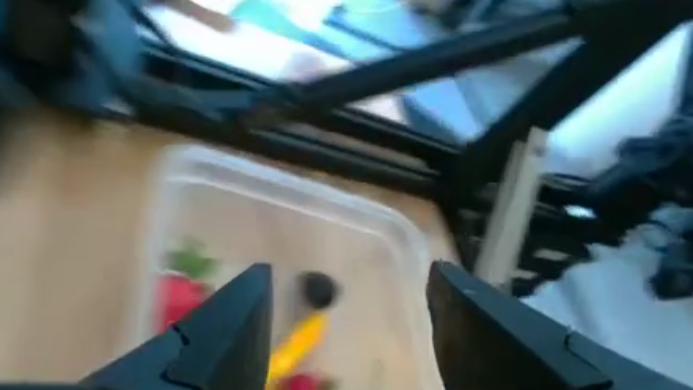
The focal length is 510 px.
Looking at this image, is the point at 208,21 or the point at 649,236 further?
the point at 649,236

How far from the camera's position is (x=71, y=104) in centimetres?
29.6

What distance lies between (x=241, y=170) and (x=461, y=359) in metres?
0.222

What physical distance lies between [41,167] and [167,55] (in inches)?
5.05

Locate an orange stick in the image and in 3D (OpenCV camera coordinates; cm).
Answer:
(294, 342), at (-3.0, 8.3, 28.4)

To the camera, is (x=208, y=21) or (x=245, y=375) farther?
(x=208, y=21)

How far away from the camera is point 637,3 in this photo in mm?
347

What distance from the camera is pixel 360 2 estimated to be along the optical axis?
2.598m

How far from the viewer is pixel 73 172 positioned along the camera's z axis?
29.0 centimetres

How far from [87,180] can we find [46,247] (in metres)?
0.053

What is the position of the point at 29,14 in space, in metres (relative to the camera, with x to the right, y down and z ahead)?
(-0.184, -0.105, 0.275)

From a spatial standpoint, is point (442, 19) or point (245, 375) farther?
point (442, 19)

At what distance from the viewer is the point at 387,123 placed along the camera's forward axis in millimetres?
486

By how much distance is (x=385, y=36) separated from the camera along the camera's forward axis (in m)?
2.503

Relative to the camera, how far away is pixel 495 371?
7.1 cm

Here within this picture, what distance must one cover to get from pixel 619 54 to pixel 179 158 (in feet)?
1.027

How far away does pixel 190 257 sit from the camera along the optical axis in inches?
10.64

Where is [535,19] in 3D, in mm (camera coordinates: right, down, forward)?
(124, -117, 351)
